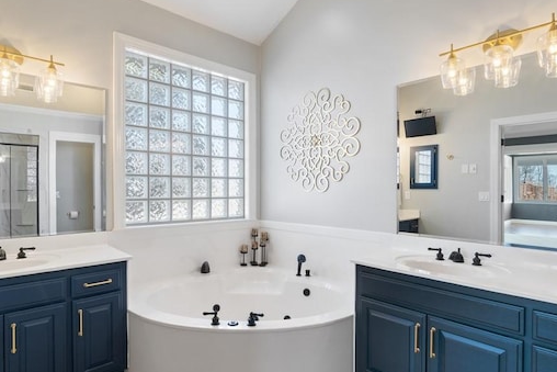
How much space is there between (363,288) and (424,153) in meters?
1.04

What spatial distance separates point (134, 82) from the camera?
2.89 metres

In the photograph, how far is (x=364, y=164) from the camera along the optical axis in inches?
109

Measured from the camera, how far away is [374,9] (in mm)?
2690

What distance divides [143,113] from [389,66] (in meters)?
2.06

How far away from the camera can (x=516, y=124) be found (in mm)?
2056

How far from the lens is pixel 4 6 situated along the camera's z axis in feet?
7.42

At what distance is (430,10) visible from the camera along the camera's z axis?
2.38m

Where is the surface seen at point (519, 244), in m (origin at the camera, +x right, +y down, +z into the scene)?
(1.43, 0.34, 2.03)

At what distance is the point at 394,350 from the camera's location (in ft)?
6.85

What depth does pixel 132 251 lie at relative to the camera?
279cm

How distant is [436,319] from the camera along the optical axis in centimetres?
189

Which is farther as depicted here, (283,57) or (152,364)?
(283,57)

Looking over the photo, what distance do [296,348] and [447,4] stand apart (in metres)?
2.45

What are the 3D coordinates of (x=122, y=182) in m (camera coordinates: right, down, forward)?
(-1.26, -0.03, 2.75)

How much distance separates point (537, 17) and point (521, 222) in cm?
118

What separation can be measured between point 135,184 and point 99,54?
1.06 meters

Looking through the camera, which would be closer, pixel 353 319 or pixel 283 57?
pixel 353 319

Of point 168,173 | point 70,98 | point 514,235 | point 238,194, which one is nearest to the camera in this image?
point 514,235

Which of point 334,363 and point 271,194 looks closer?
point 334,363

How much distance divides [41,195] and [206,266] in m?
1.45

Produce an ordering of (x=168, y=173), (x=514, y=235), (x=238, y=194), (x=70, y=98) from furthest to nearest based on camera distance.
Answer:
(x=238, y=194)
(x=168, y=173)
(x=70, y=98)
(x=514, y=235)

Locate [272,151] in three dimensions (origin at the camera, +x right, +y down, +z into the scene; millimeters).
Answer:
(-64, -355, 3560)
